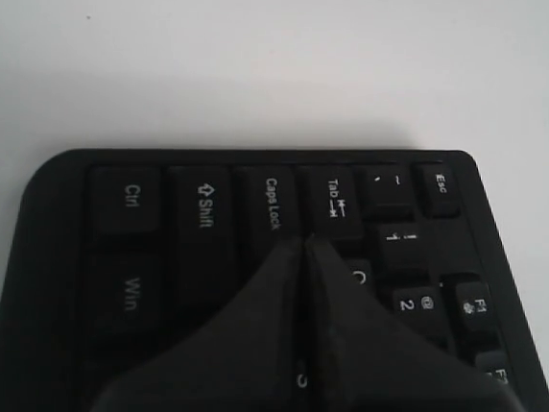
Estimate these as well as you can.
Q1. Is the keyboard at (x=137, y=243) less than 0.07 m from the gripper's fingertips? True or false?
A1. True

